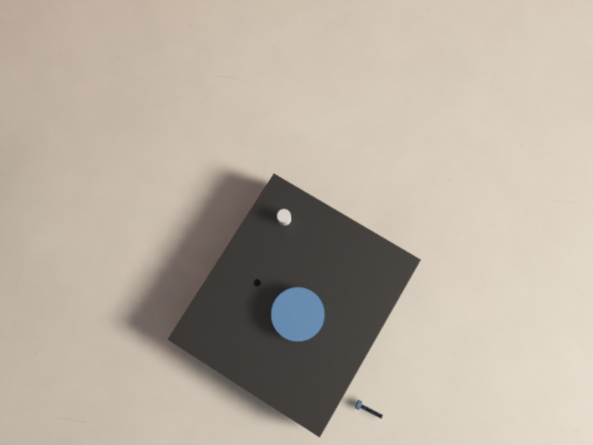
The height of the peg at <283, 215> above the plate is 1.0 centimeters.
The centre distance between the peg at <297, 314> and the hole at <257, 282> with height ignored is 3.1 centimeters.
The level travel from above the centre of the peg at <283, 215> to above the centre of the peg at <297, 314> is 5.8 centimeters.
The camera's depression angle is 79°.
